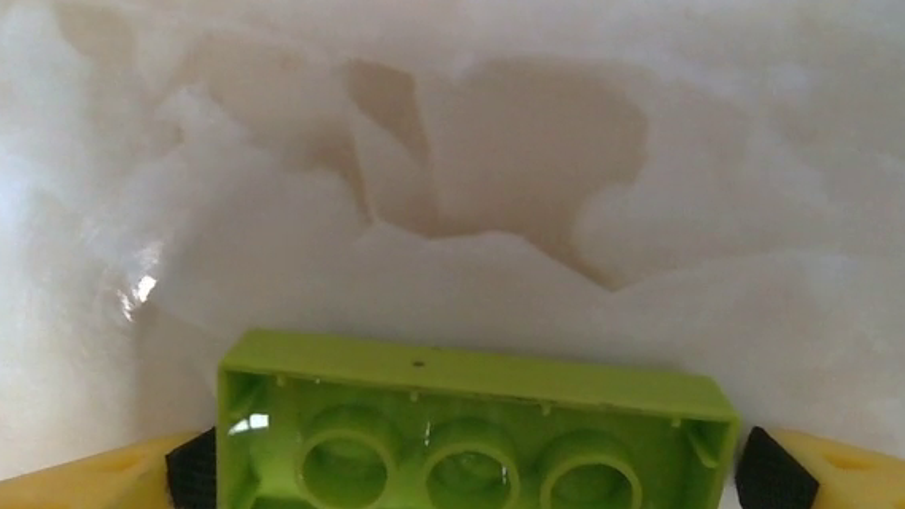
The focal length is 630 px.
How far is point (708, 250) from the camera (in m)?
0.09
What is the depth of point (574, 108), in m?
0.08
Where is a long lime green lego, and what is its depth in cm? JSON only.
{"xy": [380, 465], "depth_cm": 8.7}
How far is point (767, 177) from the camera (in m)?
0.08
